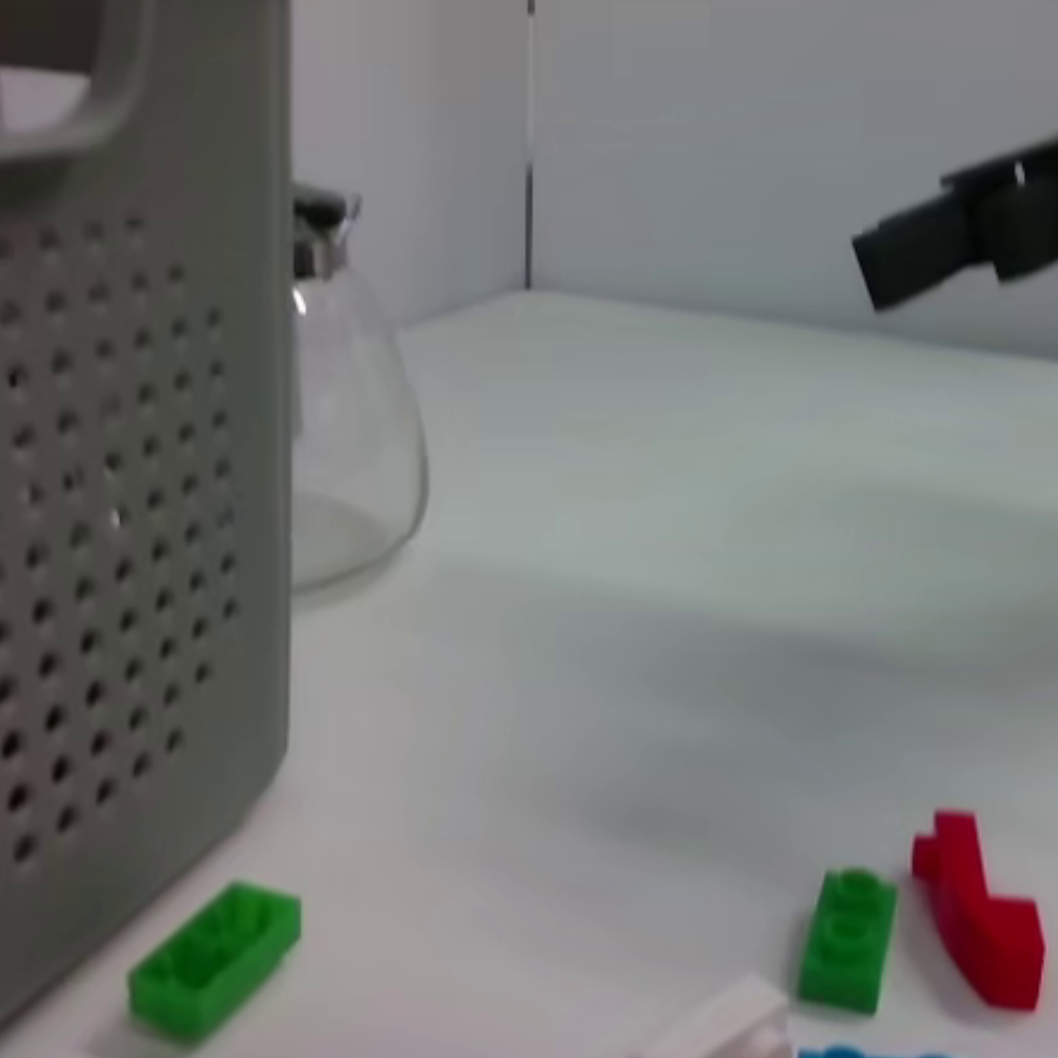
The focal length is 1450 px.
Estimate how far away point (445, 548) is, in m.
0.50
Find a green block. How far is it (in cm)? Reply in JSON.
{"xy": [228, 949], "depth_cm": 27.4}
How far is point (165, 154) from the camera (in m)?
0.26
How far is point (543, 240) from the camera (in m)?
0.90
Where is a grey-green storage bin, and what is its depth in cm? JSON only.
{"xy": [118, 240], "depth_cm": 25.1}
